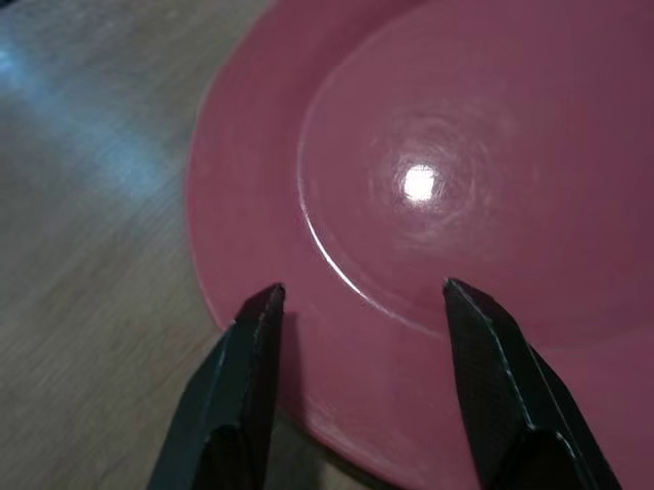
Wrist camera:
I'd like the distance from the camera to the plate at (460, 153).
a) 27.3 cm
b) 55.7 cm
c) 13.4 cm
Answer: c
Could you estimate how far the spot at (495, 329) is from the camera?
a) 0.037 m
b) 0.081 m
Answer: b
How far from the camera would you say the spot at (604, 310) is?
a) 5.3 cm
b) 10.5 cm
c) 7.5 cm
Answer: b
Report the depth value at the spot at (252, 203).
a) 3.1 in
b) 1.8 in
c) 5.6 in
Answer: c
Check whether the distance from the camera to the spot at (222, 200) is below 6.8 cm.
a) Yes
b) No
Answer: b
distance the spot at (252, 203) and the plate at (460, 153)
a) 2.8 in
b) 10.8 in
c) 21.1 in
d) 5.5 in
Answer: a
